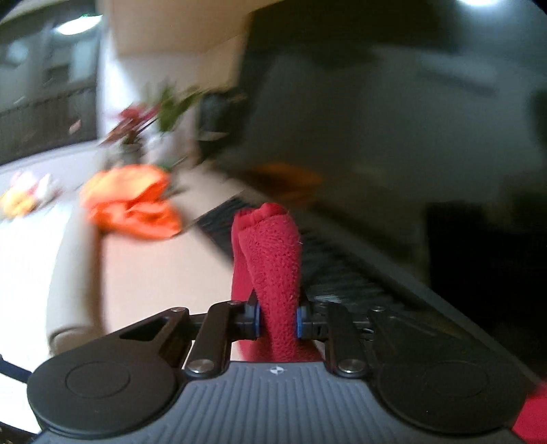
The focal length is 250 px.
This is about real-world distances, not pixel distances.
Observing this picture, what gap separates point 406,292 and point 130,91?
141.4cm

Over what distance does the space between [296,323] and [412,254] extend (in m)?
0.221

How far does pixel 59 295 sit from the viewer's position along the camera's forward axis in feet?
0.858

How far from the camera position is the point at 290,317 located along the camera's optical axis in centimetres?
10.3

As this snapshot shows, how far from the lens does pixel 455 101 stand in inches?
7.75

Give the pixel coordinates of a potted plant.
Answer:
(144,126)

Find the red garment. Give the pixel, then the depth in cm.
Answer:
(270, 273), 11.0 cm

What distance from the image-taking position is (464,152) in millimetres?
200

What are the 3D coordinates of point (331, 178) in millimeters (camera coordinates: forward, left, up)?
(356, -89, 76)

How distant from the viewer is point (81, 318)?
256mm

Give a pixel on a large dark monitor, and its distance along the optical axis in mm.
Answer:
(376, 120), 284 mm

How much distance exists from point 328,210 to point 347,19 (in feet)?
1.053

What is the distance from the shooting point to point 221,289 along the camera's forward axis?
40.3 centimetres

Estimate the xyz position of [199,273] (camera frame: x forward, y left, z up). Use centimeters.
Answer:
(43.4, 12.0, -7.3)

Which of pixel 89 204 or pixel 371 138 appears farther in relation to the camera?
pixel 89 204

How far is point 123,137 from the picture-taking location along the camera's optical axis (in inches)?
30.22

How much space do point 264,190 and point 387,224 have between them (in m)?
0.269

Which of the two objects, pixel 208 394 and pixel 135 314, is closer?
pixel 208 394

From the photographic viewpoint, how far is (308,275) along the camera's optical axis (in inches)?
14.98
